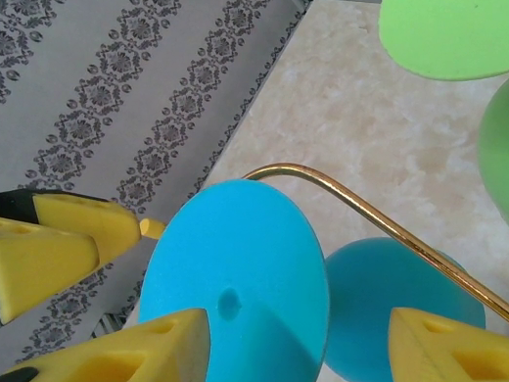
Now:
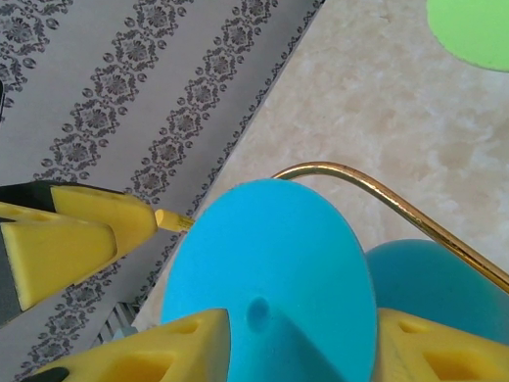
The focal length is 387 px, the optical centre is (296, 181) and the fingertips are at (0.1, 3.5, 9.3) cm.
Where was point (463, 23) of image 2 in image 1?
[408, 38]
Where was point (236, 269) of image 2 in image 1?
[206, 263]
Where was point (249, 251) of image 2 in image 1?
[217, 246]
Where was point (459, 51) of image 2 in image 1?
[404, 62]
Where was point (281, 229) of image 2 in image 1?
[245, 225]
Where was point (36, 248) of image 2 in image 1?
[16, 261]
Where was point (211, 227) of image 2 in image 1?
[185, 227]
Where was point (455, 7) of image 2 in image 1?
[402, 23]
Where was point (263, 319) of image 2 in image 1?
[233, 307]
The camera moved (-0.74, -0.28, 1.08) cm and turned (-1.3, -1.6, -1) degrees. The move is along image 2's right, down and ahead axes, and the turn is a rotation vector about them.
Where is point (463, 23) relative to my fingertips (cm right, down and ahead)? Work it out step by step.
In image 1: (408, 38)
Lens distortion: small
With the camera's turn undone = (408, 38) rotated by (1.3, 1.6, 1) degrees = (423, 29)
Disparity in x = 423 - 463 = -40 px
Pixels from centre = 423 - 296 = 127 px
Depth = (focal length * move right - pixels from centre * move ahead) / disparity = (387 * (-0.74) - 127 * 1.08) / (-40) = (-286.38 - 137.16) / (-40) = -423.54 / (-40) = 10.6 cm
Right of the camera = (x - centre x) * depth / focal length = (463 - 296) * 10.6 / 387 = 4.6 cm
Down from the camera = (y - centre y) * depth / focal length = (23 - 181) * 10.6 / 387 = -4.3 cm
From the fingertips = (right, down, depth) - fingertips = (4.6, -4.3, 10.6) - (0.1, 3.5, 9.3) = (4.5, -7.8, 1.3) cm
Between the fingers? no
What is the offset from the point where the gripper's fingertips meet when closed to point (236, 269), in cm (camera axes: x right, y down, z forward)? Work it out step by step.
In image 1: (206, 263)
Lens distortion: small
With the camera's turn undone = (206, 263) rotated by (1.3, 1.6, 1) degrees = (216, 252)
Disparity in x = 216 - 236 = -20 px
Pixels from centre = 216 - 296 = -80 px
Depth = (focal length * move right - pixels from centre * move ahead) / disparity = (387 * (-0.74) - (-80) * 1.08) / (-20) = (-286.38 - (-86.4)) / (-20) = -199.98 / (-20) = 10.0 cm
Right of the camera = (x - centre x) * depth / focal length = (236 - 296) * 10.0 / 387 = -1.6 cm
Down from the camera = (y - centre y) * depth / focal length = (269 - 181) * 10.0 / 387 = 2.3 cm
From the fingertips = (right, down, depth) - fingertips = (-1.6, 2.3, 10.0) - (0.1, 3.5, 9.3) = (-1.7, -1.2, 0.7) cm
Between the fingers? maybe
